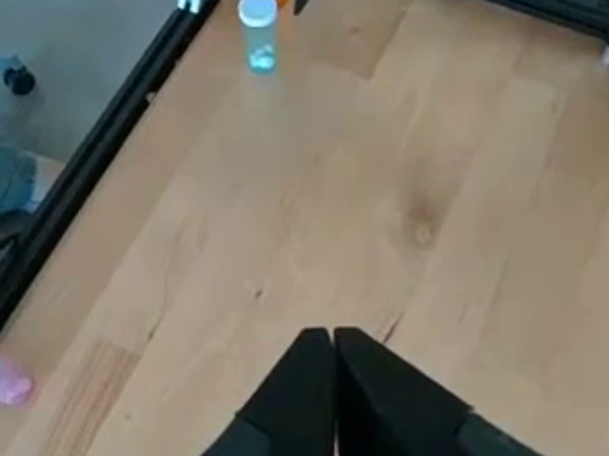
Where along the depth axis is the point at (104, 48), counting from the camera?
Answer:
Roughly 158cm
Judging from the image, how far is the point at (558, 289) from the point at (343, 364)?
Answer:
Roughly 39cm
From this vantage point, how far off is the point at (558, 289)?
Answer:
Roughly 44cm
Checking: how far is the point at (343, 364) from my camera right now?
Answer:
Roughly 9cm
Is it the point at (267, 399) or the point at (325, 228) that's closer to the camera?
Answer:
The point at (267, 399)
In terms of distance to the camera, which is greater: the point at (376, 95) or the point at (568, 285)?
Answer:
The point at (376, 95)
